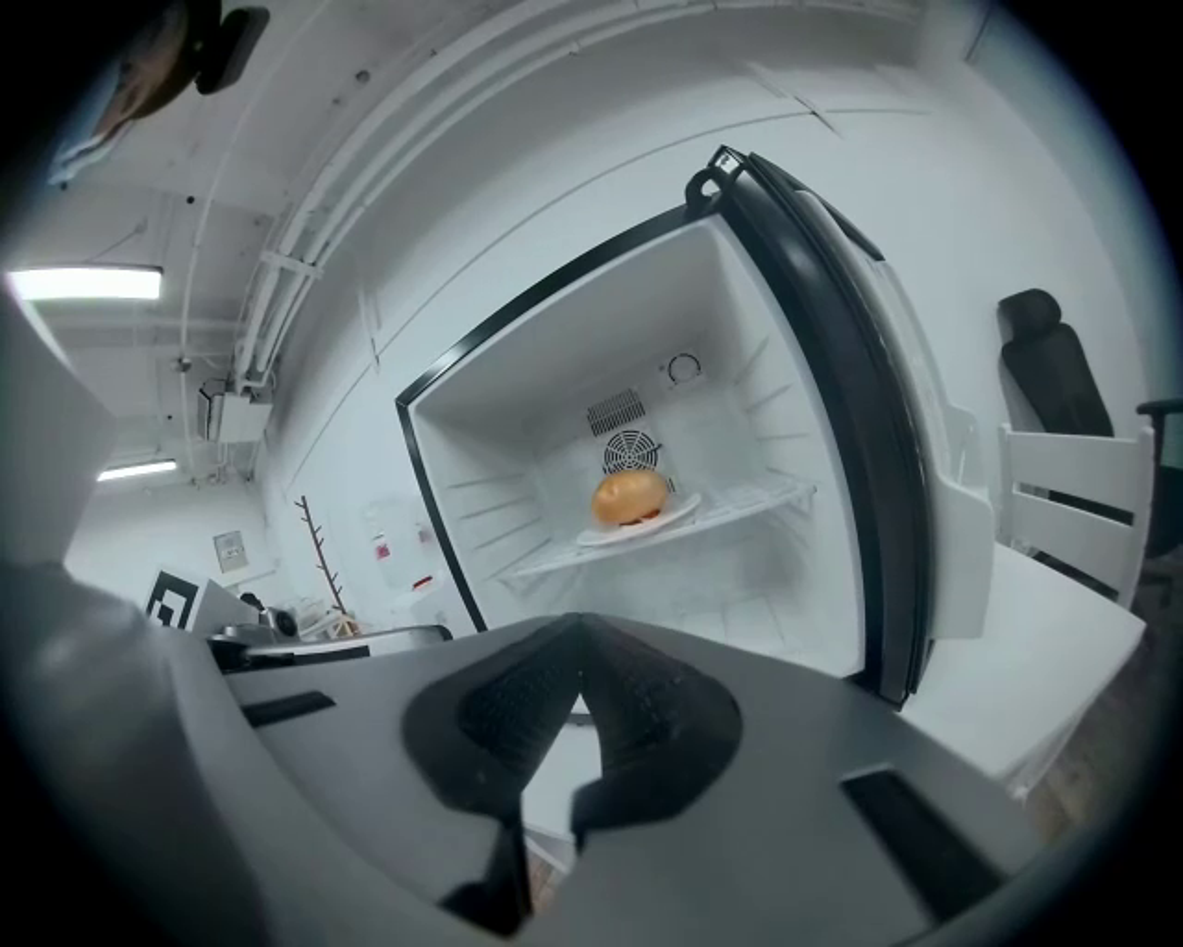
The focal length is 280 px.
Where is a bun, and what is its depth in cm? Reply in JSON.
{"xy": [631, 494], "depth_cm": 29.5}
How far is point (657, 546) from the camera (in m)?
0.42
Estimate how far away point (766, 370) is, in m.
0.21
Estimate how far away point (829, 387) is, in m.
0.15
